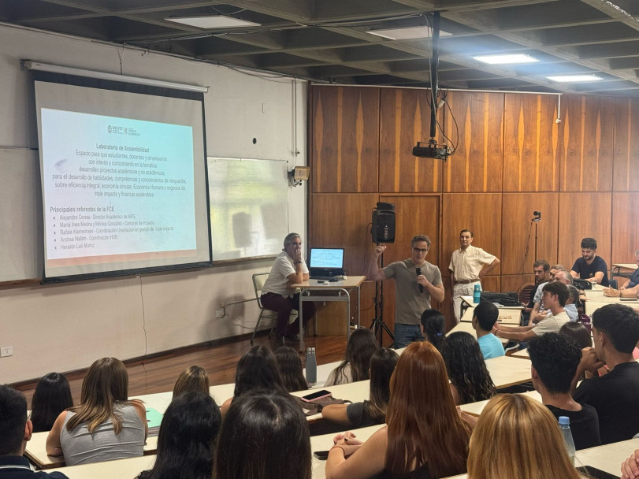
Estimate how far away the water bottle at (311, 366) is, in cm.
445.3
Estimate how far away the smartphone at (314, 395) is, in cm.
367.8
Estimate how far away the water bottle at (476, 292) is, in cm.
696.9
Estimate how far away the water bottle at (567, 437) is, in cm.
230.9
